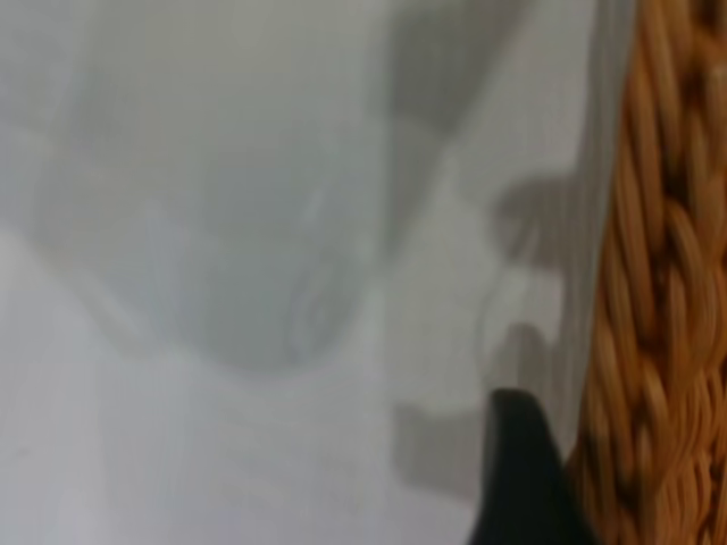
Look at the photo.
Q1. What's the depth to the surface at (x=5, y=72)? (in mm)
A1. Around 237mm

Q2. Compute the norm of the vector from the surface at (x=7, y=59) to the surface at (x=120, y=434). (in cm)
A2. Around 13.3cm

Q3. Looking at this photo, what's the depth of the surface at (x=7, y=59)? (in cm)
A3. Around 23.7cm

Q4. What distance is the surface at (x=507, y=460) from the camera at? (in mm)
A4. Around 102mm

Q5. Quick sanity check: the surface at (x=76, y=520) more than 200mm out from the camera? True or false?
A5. True

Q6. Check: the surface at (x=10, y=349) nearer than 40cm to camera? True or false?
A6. True

